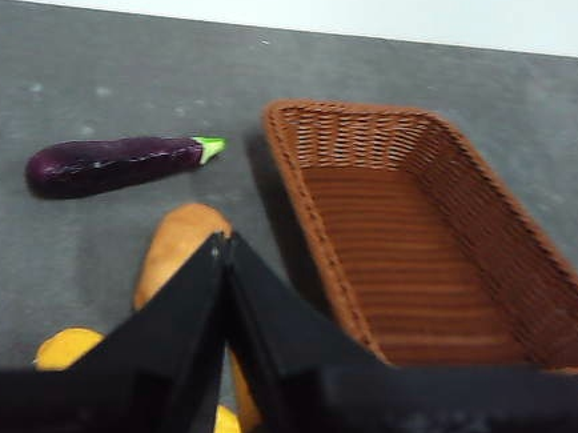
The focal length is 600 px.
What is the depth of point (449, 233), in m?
0.537
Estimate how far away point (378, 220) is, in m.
0.533
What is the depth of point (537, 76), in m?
0.898
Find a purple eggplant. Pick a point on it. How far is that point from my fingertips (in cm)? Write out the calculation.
Where the fingertips would meet: at (224, 252), depth ≈ 13.3 cm
Purple eggplant: at (79, 168), depth ≈ 46.1 cm
Forward = object depth − fingertip depth = 46.1 − 13.3 = 32.8 cm
Right of the fingertips ≈ -11.1 cm
Down from the fingertips ≈ 0.2 cm
Distance = √(forward² + right² + down²) = √(32.8² + (-11.1)² + 0.2²) = 34.6 cm
